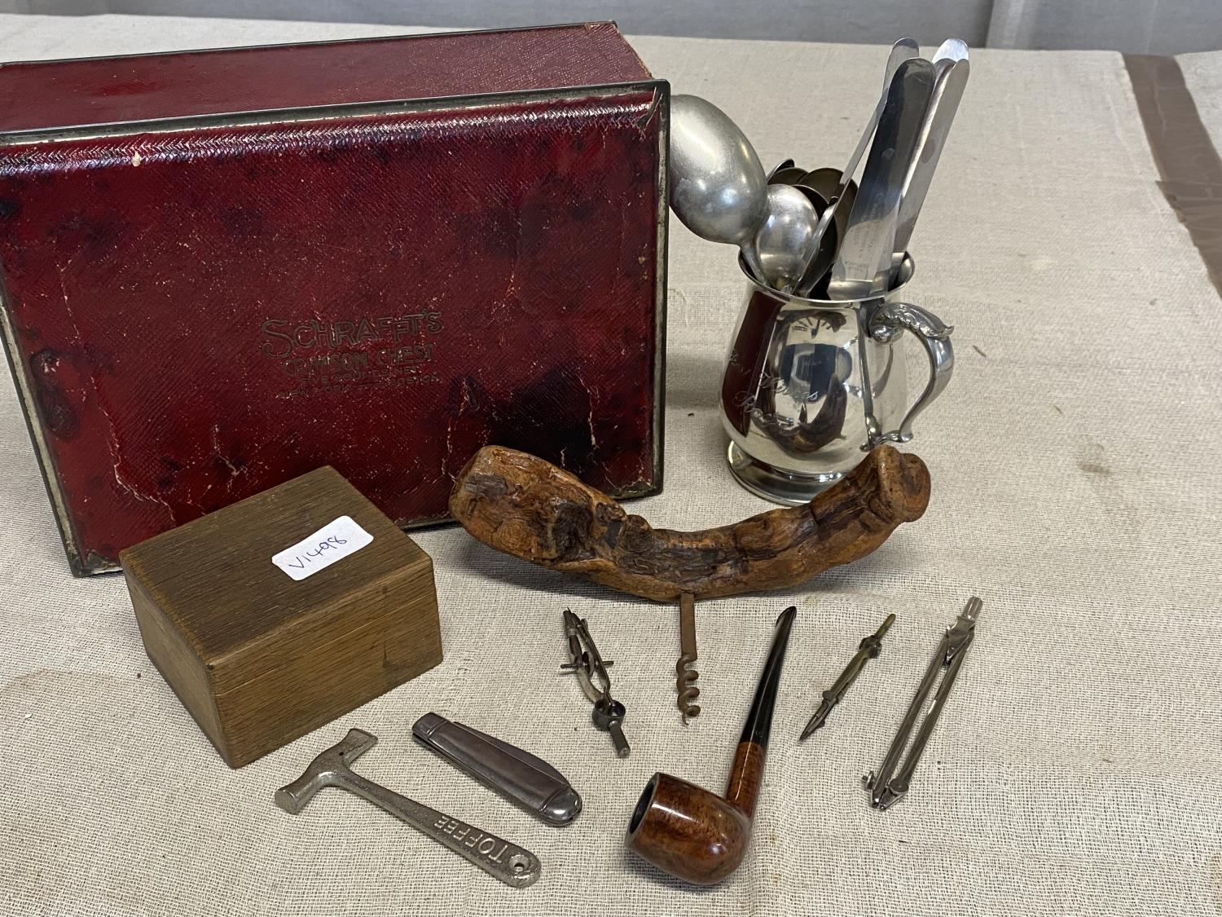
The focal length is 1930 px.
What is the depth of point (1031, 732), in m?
0.86
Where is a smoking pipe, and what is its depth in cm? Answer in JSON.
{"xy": [703, 813], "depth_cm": 77.5}
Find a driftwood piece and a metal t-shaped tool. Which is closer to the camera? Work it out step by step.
Driftwood piece: at (681, 559), depth ≈ 92.7 cm
Metal t-shaped tool: at (408, 812), depth ≈ 81.8 cm
Comparison: 81.8 < 92.7
Closer to the camera: metal t-shaped tool
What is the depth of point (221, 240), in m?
0.86
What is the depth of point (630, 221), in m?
0.91
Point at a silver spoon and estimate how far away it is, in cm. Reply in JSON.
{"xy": [716, 176], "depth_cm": 90.9}
